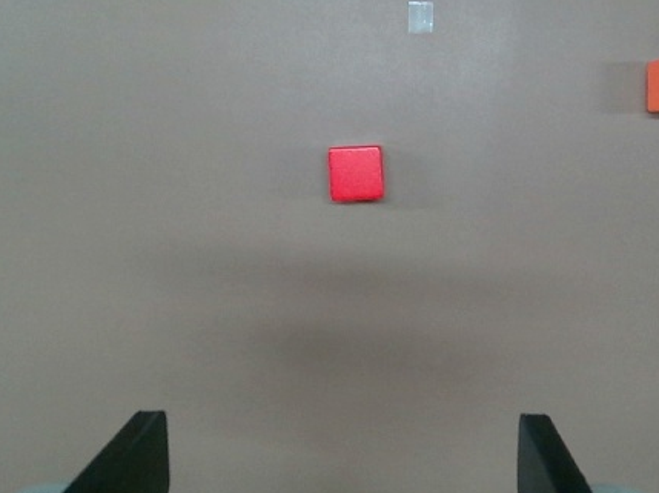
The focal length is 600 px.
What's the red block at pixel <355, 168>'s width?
The red block at pixel <355, 168>: about 49 mm.
